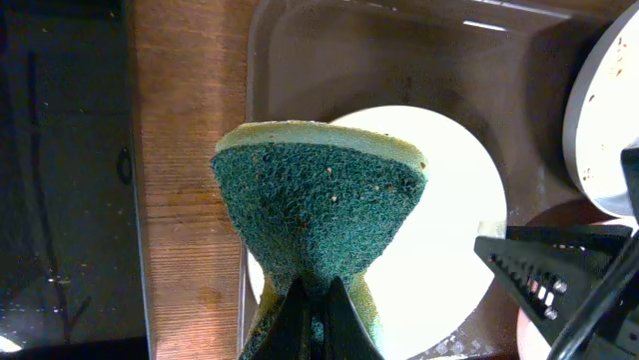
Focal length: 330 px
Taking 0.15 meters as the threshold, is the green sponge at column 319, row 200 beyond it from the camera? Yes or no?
No
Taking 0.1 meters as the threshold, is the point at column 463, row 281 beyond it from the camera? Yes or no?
Yes
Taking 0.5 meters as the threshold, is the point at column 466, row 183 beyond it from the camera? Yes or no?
No
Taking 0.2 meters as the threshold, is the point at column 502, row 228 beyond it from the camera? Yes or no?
Yes
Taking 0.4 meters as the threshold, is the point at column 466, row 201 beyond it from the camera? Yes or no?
No
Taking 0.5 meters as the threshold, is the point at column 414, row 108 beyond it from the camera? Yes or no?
No
